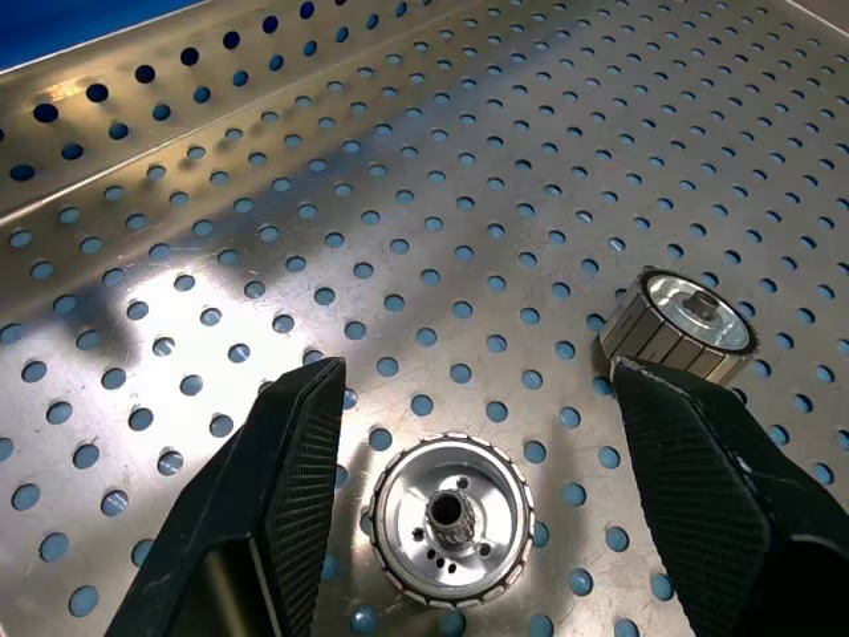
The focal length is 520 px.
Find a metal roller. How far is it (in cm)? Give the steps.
Location: (670, 321)
Edges: (617, 309), (757, 342)
Apparent span = sqrt((757 - 617)^2 + (342 - 309)^2) = 144 px
True span ≈ 3.6 cm
Depth = focal length * true span / apparent span = 520 * 3.6 / 144 = 13.0 cm
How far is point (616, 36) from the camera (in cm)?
23.5
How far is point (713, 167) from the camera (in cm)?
20.3
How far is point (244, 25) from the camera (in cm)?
17.6
